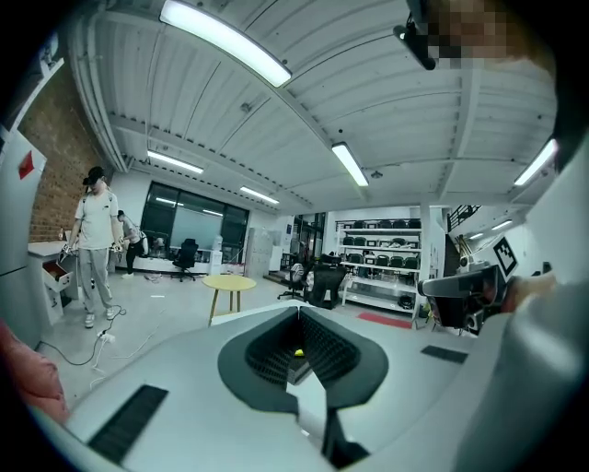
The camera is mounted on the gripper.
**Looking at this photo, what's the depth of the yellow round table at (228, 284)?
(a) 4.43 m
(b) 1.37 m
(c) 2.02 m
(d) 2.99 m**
b

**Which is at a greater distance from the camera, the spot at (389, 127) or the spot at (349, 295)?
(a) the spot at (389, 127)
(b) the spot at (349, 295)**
b

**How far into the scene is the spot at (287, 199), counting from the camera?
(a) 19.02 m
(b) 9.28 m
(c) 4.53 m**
c

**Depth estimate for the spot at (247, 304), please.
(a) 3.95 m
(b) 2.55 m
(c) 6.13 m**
b

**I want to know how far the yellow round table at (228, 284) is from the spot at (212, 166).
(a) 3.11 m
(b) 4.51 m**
a

